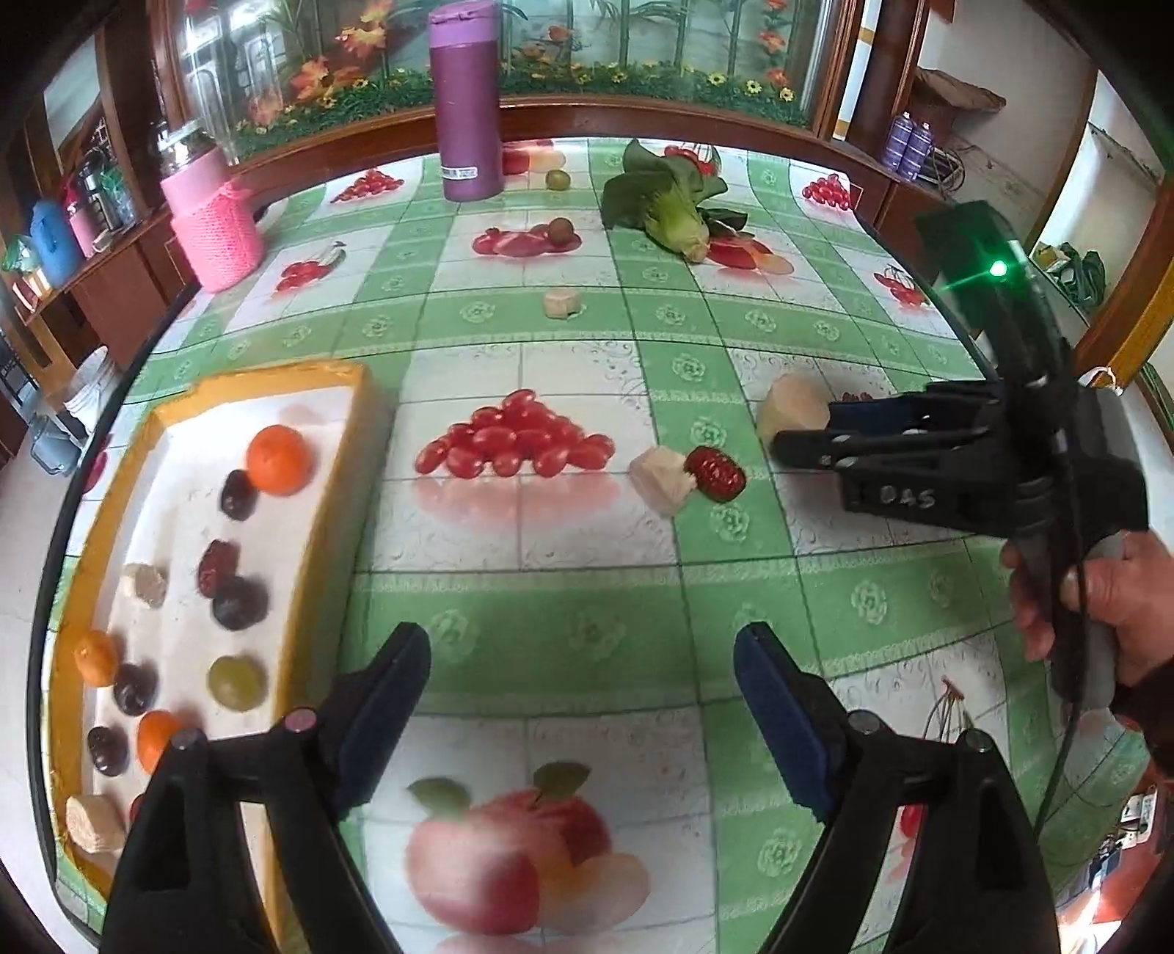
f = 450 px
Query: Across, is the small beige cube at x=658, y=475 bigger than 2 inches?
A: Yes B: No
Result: B
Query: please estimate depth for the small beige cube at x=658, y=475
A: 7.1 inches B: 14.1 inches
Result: A
